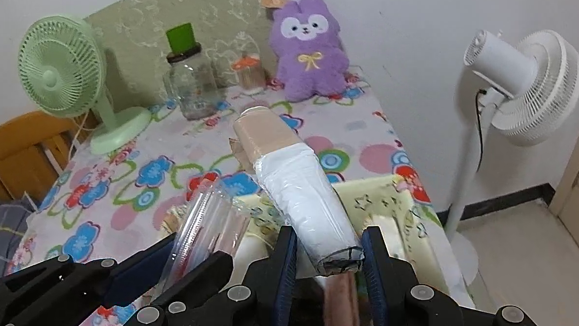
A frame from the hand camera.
Question: Consider the purple plush bunny near (313, 64). Is the white floor fan near (535, 77) to its right or its left in the image?
Answer: right

Question: From what you can see, is the purple plush bunny near (313, 64) too wide to fit between fingers opened to 7 cm? Reply YES or NO.
Answer: YES

